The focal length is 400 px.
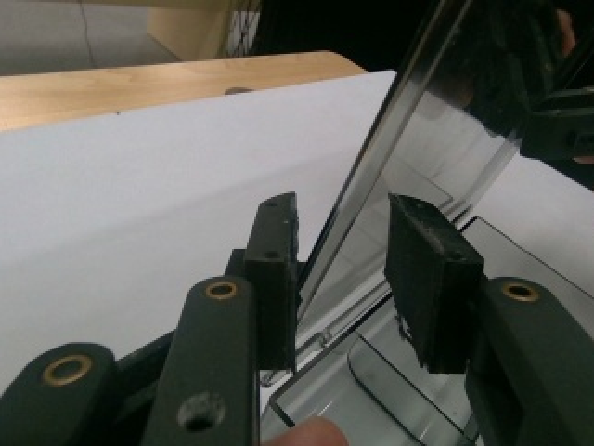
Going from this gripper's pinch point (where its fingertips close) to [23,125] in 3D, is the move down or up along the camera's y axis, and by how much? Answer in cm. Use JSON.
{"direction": "up", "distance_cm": 7.1}

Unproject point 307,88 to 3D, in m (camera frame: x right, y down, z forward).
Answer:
(0.011, -0.144, 0.432)

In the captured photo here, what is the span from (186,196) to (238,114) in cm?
12.3

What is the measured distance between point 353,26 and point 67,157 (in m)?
0.994

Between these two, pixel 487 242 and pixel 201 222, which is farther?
pixel 487 242

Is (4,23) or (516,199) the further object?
(4,23)

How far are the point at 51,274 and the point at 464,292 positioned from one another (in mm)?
183

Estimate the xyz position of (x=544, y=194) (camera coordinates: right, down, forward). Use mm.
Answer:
(258, -30, 414)

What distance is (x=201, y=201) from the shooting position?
25.2cm

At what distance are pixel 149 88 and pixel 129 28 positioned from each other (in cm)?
130.4

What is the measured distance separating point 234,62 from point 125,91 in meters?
0.156

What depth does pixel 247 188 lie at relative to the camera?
275 mm

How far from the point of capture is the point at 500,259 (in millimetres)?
303

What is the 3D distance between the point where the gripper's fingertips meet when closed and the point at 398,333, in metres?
0.129

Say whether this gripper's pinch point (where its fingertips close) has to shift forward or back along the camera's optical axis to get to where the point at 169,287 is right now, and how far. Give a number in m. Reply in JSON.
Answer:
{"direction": "forward", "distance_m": 0.088}

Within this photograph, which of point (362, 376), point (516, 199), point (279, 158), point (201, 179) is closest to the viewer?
point (362, 376)

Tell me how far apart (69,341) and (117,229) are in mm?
67

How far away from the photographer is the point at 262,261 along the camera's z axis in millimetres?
77

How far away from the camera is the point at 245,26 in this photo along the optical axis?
4.844ft

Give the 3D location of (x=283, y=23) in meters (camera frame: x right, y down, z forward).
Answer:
(-0.044, -0.624, 1.258)

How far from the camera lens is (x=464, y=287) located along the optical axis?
74 millimetres

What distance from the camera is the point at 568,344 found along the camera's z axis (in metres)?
0.056

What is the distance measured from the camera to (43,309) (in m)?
0.173

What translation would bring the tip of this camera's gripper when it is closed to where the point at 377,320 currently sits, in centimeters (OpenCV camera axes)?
(3.3, 5.1, 10.9)

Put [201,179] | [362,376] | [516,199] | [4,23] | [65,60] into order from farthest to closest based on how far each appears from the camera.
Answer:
[65,60] → [4,23] → [516,199] → [201,179] → [362,376]

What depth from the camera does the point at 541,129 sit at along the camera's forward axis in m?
0.199
